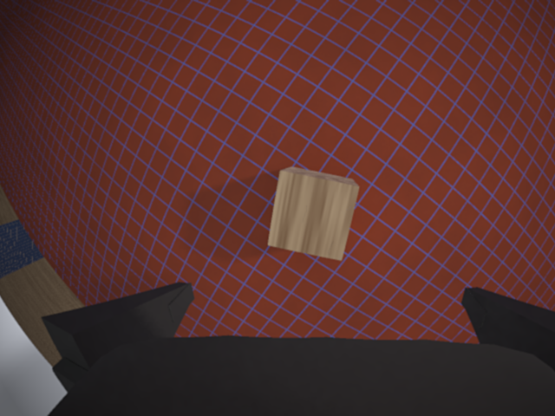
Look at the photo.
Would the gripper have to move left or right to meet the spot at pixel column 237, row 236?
Left.
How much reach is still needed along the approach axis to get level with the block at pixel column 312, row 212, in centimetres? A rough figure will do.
5 centimetres.
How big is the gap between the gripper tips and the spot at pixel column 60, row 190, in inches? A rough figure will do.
12 inches.
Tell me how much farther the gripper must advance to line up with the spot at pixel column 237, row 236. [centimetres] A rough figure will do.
9 centimetres.
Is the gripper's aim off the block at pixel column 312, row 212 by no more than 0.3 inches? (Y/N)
N.
